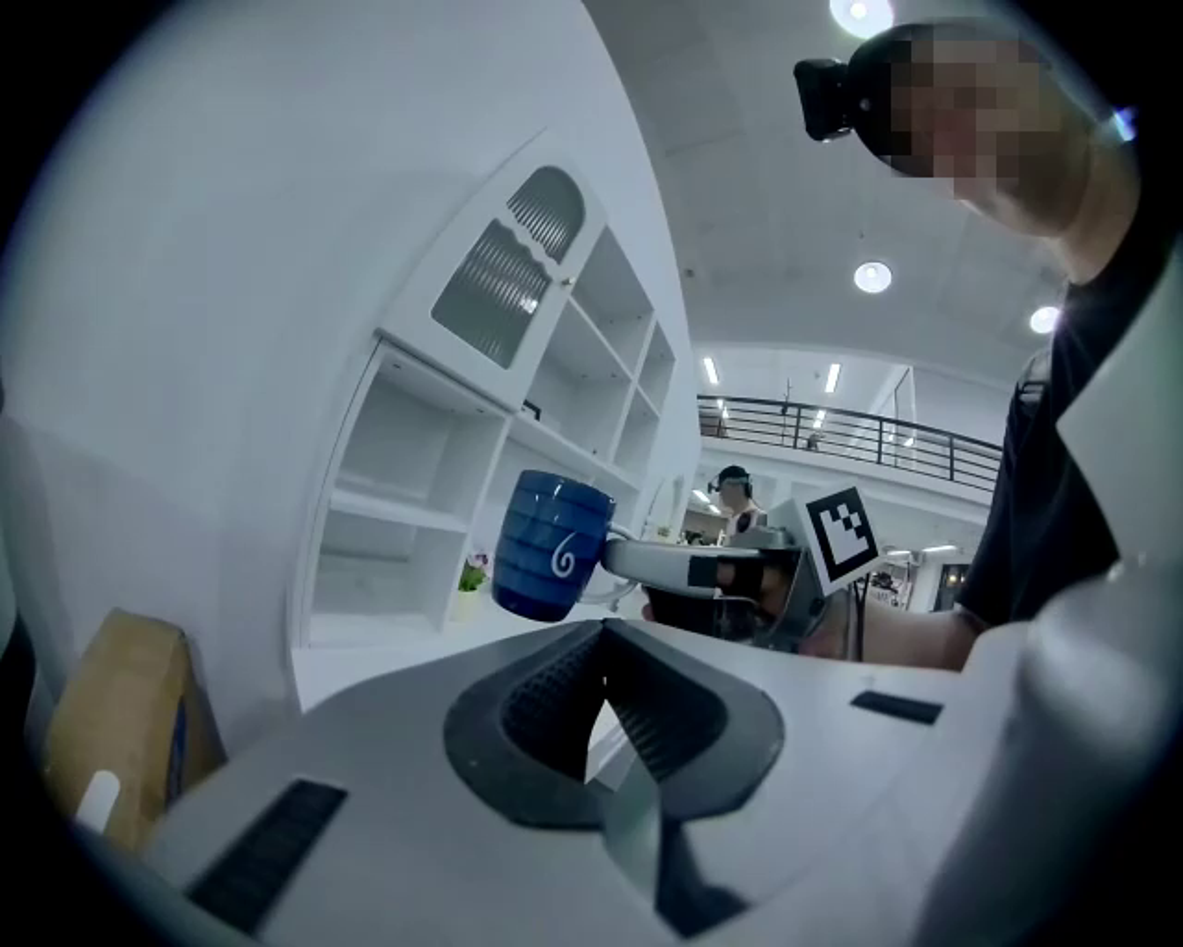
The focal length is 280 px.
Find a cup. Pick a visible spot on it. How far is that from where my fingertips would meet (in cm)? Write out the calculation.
Where the fingertips would meet: at (614, 604), depth ≈ 11.0 cm
Cup: at (549, 546), depth ≈ 17.3 cm
Forward = object depth − fingertip depth = 17.3 − 11.0 = 6.3 cm
Right of the fingertips ≈ -3.7 cm
Down from the fingertips ≈ -0.9 cm
Straight-line distance = √(forward² + right² + down²) = √(6.3² + (-3.7)² + (-0.9)²) = 7.4 cm
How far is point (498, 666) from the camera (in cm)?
6.7
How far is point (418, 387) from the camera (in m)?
0.50
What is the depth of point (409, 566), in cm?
61.9
